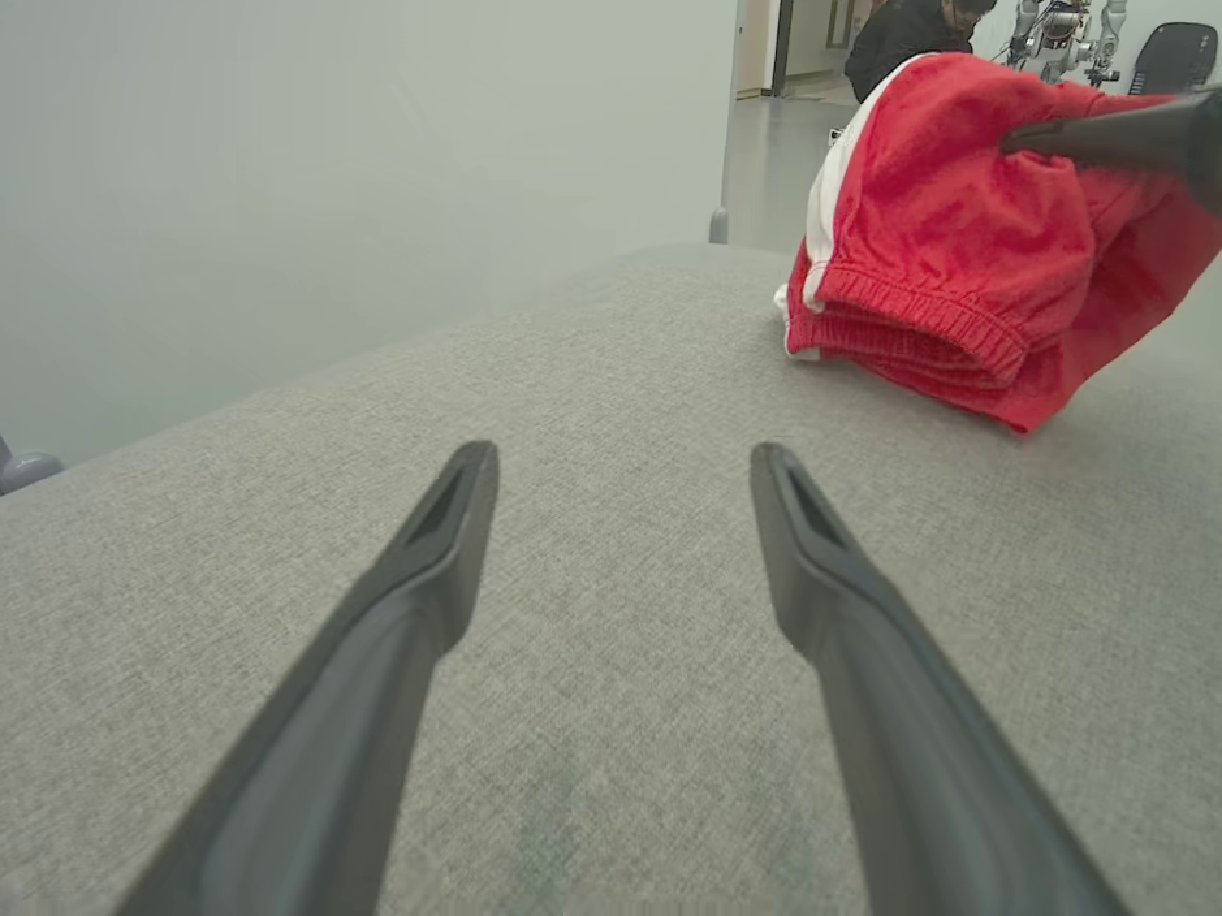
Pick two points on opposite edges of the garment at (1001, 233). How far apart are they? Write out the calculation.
Physical size ≈ 15.8 cm
Edge pixels: (820, 173), (1184, 295)
Size in the image = √((1184 − 820)² + (295 − 173)²) = 384 px
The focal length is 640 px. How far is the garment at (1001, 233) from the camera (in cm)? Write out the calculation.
Depth = focal length × physical size ÷ size in the image = 640 × 15.8 ÷ 384 = 26.3 cm
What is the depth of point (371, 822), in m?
0.062
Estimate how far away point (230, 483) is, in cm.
24.7
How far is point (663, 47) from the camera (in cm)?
85.6
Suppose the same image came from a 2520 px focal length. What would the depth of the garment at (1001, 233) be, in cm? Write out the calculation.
Depth = focal length × physical size ÷ size in the image = 2520 × 15.8 ÷ 384 = 103.7 cm
